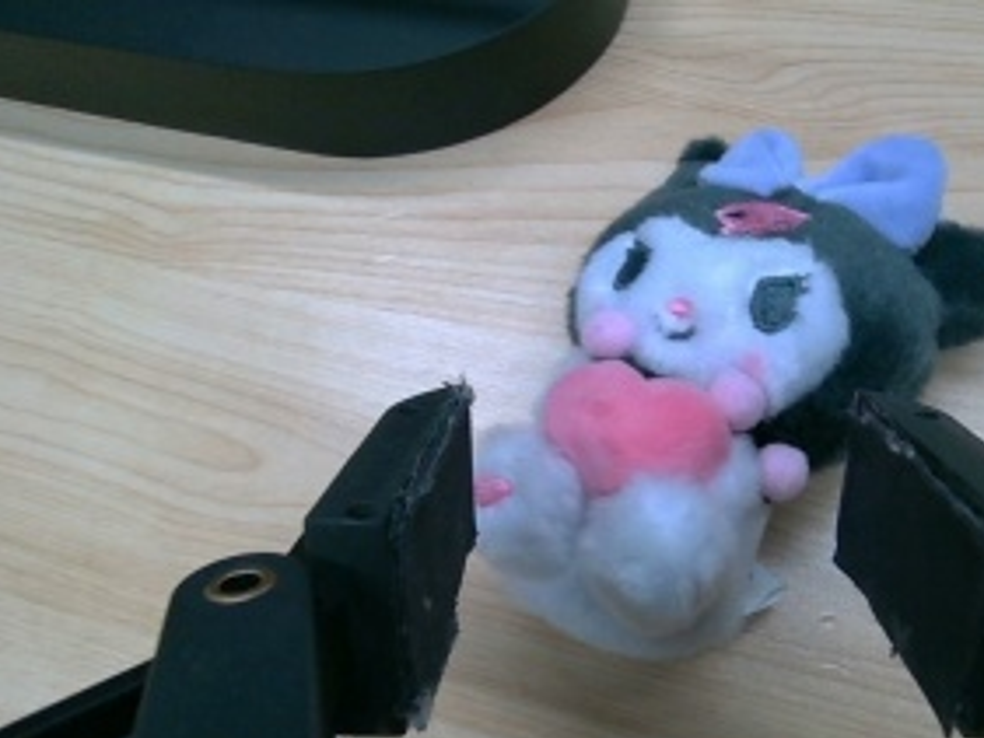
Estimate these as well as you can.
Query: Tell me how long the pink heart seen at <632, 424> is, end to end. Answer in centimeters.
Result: 2.9 centimeters
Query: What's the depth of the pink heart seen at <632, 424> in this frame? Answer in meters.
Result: 0.125 meters
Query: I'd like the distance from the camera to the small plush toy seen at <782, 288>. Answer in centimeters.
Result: 13.9 centimeters
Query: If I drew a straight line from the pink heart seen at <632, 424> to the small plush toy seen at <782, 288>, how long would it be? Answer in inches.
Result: 1.6 inches
